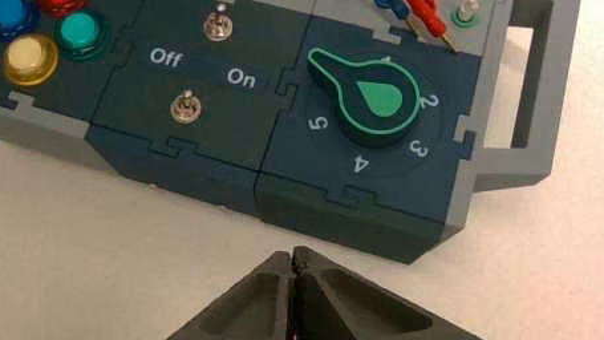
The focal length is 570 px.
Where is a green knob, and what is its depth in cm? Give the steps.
Position in the image: (371, 86)
Opposite edges: (354, 140), (367, 62)
Size in pixels = sqrt((367 - 354)**2 + (140 - 62)**2) = 79 px
Real size ~ 4.2 cm
Depth = focal length * real size / size in pixels = 570 * 4.2 / 79 = 30.3 cm
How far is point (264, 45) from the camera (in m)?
0.322
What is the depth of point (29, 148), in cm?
38.6
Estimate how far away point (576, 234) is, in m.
0.364
